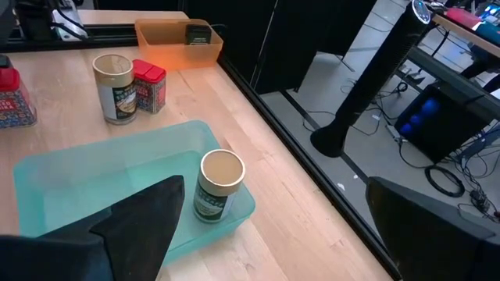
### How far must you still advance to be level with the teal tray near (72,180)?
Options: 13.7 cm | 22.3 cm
22.3 cm

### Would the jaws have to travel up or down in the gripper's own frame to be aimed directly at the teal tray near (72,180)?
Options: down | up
down

